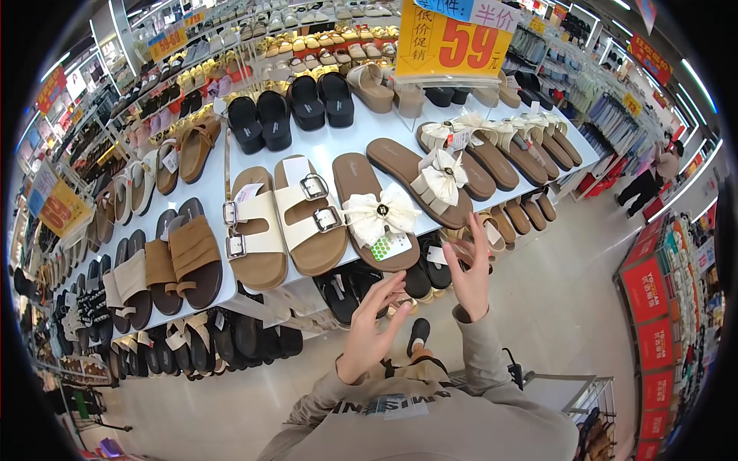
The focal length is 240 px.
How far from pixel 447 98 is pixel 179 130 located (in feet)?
2.505

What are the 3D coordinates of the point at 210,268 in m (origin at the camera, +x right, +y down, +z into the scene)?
(-0.282, 0.058, 0.336)

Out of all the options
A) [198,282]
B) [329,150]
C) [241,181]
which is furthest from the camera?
[329,150]

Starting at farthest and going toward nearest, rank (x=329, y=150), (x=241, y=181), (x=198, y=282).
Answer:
(x=329, y=150)
(x=241, y=181)
(x=198, y=282)

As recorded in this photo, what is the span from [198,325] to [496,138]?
3.141 ft

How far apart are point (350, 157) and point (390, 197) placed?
150 mm

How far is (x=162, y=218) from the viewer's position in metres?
0.366

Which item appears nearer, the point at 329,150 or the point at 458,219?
the point at 458,219

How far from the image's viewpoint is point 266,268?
33.2cm

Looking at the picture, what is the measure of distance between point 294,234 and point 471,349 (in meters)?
0.358

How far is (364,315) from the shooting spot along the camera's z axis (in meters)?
0.306

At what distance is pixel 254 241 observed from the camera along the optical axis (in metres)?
0.323

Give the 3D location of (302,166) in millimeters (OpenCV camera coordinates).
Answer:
(-120, -114, 375)

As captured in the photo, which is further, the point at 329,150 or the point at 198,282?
the point at 329,150

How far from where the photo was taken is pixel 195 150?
0.452m

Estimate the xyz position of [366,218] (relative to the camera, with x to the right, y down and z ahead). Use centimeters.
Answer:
(-1.0, -2.4, 33.7)

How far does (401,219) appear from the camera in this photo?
341 millimetres

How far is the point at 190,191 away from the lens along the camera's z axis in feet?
1.337

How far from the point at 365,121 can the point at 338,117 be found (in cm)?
7.2

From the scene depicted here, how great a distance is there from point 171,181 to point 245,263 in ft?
1.121

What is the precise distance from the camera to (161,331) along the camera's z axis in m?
0.493

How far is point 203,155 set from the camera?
0.431 meters

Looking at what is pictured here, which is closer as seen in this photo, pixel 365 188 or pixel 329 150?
pixel 365 188
